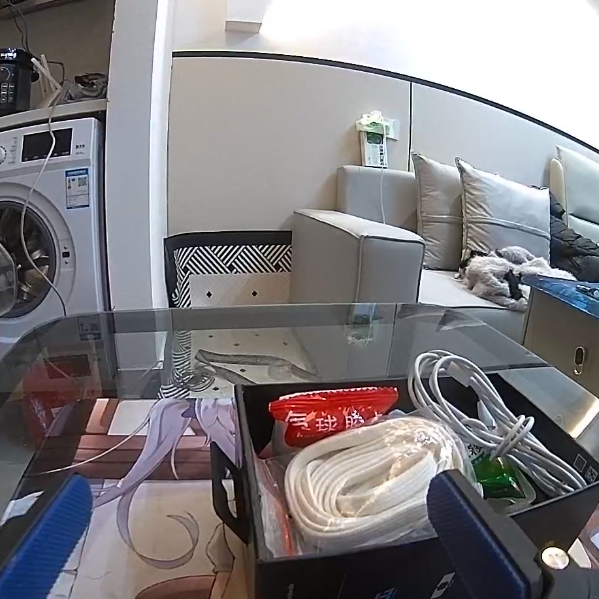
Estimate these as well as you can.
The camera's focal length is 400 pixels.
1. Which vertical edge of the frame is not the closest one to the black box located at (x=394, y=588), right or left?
Left.
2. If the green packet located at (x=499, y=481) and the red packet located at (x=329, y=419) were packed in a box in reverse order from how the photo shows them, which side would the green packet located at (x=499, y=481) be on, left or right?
Left.
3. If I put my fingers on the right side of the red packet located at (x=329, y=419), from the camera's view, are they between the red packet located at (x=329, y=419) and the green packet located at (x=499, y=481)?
Yes.
